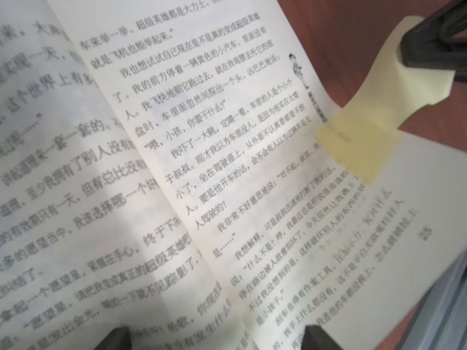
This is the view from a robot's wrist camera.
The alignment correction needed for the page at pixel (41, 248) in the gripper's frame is 68mm left and 30mm up.
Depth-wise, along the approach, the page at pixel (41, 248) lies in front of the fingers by 10mm.
